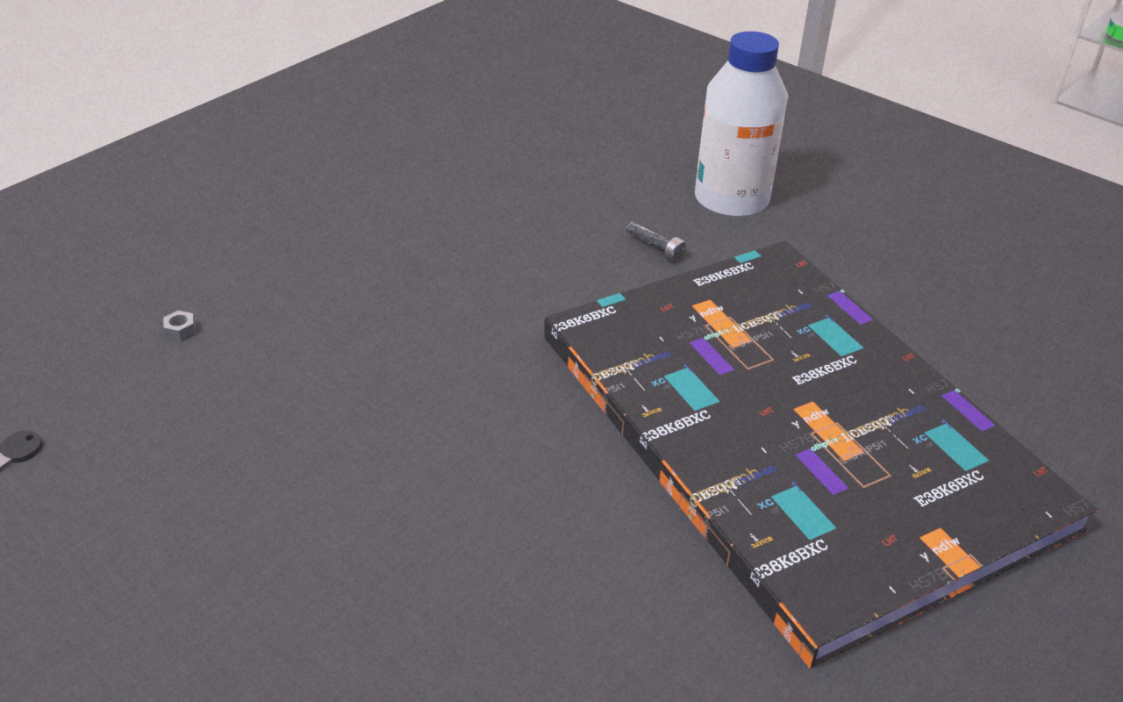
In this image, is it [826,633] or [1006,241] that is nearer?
[826,633]

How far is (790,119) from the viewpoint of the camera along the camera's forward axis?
0.852 meters

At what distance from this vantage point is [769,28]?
2543 millimetres

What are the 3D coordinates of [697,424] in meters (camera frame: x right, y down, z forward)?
(0.070, 0.037, 0.578)

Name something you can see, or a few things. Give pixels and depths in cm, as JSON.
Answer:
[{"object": "nut", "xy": [179, 325], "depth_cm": 63.7}, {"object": "bolt", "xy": [660, 242], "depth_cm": 70.9}]

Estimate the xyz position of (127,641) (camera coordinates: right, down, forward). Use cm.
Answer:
(-18.8, 12.5, 48.9)

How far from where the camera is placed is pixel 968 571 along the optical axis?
510mm

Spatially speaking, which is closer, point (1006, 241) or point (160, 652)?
point (160, 652)

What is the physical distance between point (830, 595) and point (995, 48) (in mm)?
2300

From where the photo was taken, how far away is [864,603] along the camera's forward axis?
49.5 centimetres

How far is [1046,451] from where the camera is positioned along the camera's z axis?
0.591m

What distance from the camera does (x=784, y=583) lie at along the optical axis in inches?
19.77

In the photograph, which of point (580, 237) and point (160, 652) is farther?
point (580, 237)

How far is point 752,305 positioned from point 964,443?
0.144 m

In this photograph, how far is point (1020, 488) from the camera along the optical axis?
0.550 metres

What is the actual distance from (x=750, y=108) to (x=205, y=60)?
6.286 feet

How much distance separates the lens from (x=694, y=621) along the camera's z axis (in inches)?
19.86

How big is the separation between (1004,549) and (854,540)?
69 millimetres
